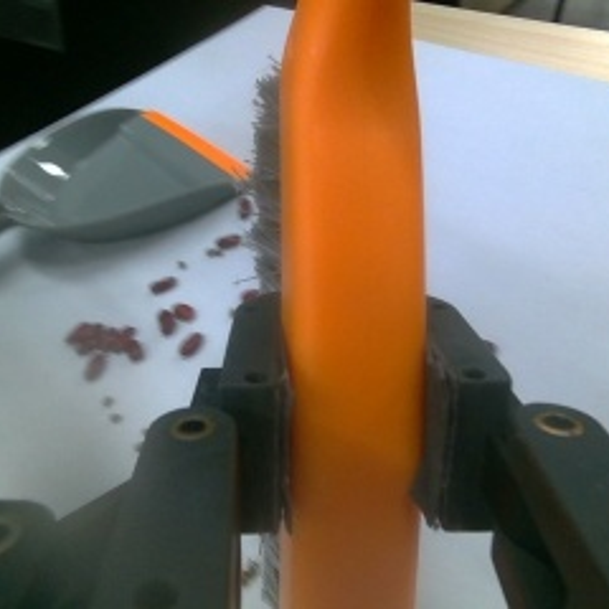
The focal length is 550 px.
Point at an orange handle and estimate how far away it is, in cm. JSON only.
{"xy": [353, 285], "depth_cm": 7.8}
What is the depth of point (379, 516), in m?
0.084
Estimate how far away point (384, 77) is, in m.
0.072
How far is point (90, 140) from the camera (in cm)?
45.7
